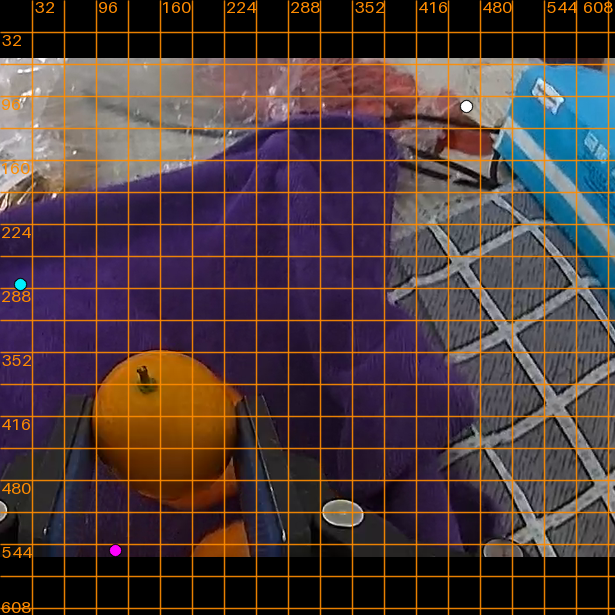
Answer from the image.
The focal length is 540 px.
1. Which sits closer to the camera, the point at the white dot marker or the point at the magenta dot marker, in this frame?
the point at the magenta dot marker
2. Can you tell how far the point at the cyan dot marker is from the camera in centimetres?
around 22.5 centimeters
